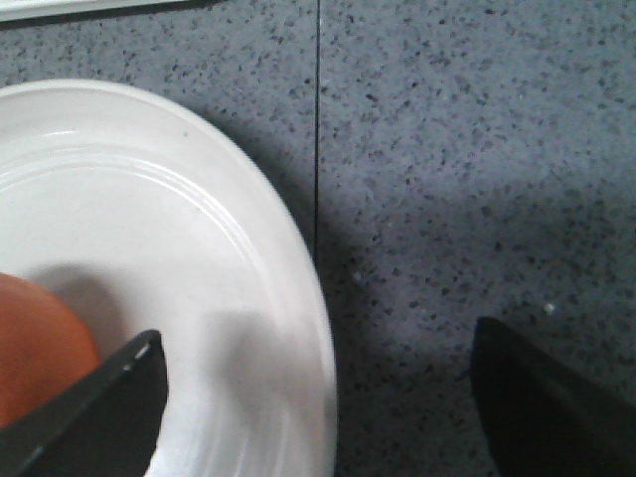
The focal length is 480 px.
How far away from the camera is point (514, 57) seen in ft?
0.522

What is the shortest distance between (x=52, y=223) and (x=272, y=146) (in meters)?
0.083

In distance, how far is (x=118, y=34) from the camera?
0.651 feet

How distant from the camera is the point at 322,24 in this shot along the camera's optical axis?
0.588 feet

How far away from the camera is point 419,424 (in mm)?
133

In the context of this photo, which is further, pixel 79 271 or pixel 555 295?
pixel 79 271

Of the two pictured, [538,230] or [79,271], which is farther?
[79,271]

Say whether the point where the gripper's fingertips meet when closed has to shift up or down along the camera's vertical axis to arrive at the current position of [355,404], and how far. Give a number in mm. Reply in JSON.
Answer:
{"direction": "down", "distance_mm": 18}

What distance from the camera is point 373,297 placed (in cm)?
14.6

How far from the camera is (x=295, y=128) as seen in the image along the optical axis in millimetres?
168

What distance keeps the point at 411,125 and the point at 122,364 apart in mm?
111

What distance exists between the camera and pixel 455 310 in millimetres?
139

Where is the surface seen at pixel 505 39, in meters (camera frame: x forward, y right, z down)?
(0.162, 0.061, -0.062)

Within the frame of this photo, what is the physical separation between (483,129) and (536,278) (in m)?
0.049

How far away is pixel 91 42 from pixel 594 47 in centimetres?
18.6

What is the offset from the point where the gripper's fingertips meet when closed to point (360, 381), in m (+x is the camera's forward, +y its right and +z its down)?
(0.022, 0.010, 0.012)

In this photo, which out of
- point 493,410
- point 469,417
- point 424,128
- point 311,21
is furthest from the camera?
point 311,21

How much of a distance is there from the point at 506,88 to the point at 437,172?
0.116 ft

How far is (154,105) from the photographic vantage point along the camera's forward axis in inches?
6.18

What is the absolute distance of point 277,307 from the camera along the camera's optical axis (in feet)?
0.470

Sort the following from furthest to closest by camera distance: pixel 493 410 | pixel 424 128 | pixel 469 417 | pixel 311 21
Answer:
1. pixel 311 21
2. pixel 424 128
3. pixel 469 417
4. pixel 493 410

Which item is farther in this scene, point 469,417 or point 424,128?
point 424,128

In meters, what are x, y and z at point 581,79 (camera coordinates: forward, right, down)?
(0.152, 0.080, -0.046)

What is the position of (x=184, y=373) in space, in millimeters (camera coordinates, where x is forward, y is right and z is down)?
(147, -41, 44)

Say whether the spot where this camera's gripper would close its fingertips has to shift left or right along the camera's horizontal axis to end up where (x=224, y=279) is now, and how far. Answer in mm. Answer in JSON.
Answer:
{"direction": "left", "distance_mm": 31}

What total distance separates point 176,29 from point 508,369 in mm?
171

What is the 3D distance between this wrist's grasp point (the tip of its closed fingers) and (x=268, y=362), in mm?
33
